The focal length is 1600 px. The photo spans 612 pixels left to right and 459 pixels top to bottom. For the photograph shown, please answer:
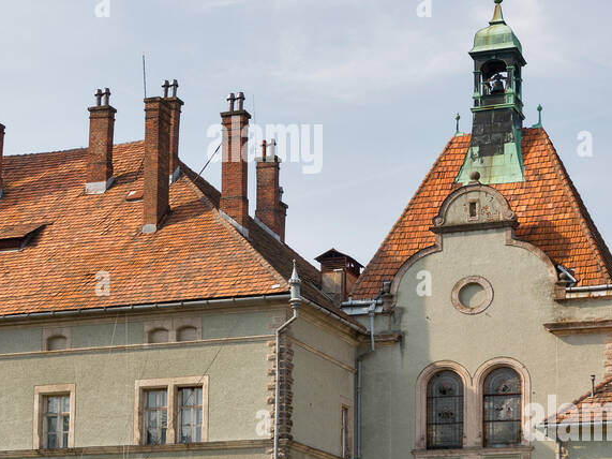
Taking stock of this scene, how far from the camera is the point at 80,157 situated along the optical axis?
47401 millimetres

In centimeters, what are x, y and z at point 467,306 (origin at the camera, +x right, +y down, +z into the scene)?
(421, 199, 4180)

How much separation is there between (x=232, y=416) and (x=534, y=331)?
26.6ft

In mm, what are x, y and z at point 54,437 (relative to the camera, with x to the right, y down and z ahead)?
(-6402, 5270, 40596)

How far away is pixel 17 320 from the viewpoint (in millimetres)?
41287

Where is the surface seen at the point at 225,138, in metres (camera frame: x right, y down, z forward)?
(-2.22, -2.50, 44.04)

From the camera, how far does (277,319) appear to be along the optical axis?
3896 cm

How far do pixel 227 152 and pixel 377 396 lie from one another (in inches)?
306

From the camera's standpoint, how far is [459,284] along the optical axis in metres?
42.0

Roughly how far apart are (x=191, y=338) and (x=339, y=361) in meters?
4.24

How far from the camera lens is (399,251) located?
145 feet

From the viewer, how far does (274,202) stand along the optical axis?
49766 mm

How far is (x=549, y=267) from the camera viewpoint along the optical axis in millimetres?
41017

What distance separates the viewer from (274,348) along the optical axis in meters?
38.7

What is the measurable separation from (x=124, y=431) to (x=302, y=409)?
4460 mm

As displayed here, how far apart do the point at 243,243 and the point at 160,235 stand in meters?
2.89

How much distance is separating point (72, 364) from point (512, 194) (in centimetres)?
1299

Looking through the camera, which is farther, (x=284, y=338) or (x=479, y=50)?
(x=479, y=50)

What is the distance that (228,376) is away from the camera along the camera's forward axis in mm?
39144
